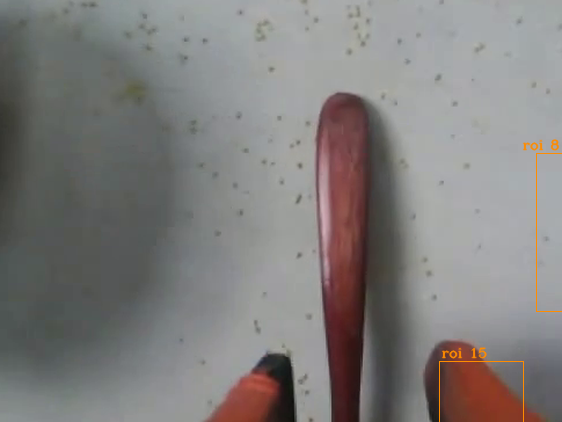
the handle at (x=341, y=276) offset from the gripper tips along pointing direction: 4 centimeters
